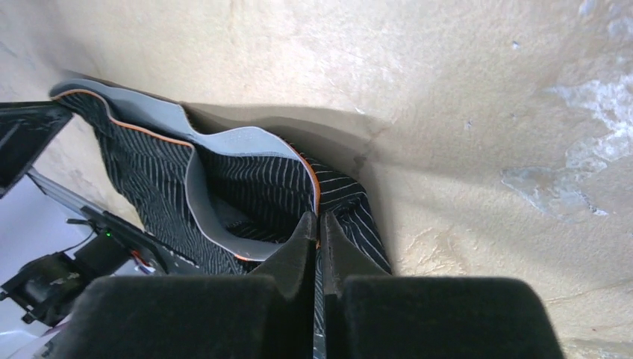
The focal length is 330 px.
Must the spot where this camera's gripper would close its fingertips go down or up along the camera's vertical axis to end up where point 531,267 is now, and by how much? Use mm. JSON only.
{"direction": "down", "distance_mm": 24}

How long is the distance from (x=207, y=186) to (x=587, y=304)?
23.4 cm

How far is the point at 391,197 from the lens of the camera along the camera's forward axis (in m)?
0.170

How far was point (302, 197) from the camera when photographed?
0.195m

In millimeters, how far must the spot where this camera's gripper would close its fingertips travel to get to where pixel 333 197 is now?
15

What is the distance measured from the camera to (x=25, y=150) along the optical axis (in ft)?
0.858

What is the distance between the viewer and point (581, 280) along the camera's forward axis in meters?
0.142

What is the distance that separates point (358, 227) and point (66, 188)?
615mm

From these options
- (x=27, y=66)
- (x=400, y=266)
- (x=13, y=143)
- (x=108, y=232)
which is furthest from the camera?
(x=108, y=232)

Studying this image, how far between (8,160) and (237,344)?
330 millimetres

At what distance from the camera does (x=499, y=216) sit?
14.3cm

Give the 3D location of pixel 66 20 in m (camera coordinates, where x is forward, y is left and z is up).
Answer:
(0.226, 0.181, 0.116)

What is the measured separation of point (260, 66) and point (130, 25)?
9.9 centimetres

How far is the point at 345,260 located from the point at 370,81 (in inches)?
3.15

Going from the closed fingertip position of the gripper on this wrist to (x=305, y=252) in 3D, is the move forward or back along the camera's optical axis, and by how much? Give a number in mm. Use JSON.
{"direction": "back", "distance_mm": 55}

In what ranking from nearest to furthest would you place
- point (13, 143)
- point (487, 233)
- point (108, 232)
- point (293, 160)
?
point (487, 233), point (293, 160), point (13, 143), point (108, 232)

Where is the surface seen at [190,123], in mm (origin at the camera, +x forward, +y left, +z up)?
(219, 90, 42)

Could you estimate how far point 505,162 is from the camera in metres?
0.126

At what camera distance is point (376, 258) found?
191mm

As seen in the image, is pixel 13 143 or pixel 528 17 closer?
pixel 528 17

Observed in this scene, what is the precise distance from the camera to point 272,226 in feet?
0.744

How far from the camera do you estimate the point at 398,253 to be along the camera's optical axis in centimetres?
19.7

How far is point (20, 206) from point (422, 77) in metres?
0.838

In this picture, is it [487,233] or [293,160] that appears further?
[293,160]

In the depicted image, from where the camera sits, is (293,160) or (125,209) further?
(125,209)

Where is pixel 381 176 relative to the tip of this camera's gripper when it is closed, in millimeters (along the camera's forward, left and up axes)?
(15, -31, 20)

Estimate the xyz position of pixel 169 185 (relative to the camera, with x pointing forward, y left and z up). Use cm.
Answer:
(28.3, 13.4, -0.1)
